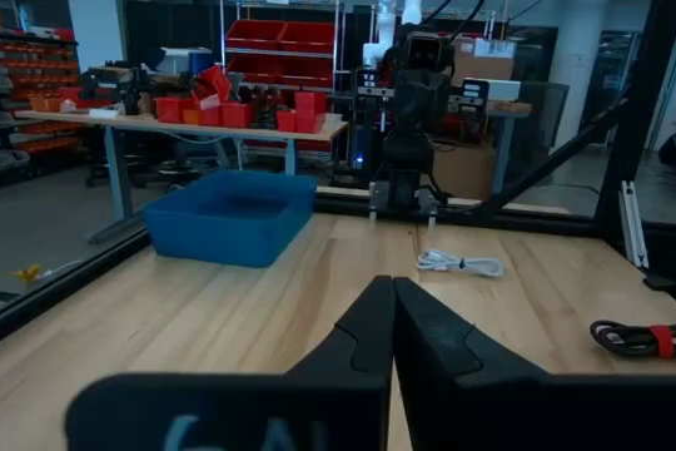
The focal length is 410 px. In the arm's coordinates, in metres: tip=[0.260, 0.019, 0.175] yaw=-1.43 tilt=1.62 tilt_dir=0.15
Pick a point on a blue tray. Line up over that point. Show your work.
Blue tray: at (228, 221)
Where the gripper would land: below the picture
Offset right in the picture: about -0.173 m
Offset up in the picture: about 0.389 m
Picture right, in the arm's axes = (cos(yaw), sin(yaw)) = (cos(-1.43), sin(-1.43)) = (0.140, -0.990)
Picture up, in the arm's axes = (-sin(yaw), cos(yaw)) = (0.990, 0.140)
Move = offset right * picture right + offset up * picture up = -0.173 * (0.140, -0.990) + 0.389 * (0.990, 0.140) = (0.361, 0.226) m
Target = tip + move = (0.260, 0.019) + (0.361, 0.226) = (0.621, 0.245) m
Length of the move = sqrt(0.361^2 + 0.226^2) = 0.426 m
Lined up to begin with (within 0.02 m)? 0.426 >= 0.02, so no
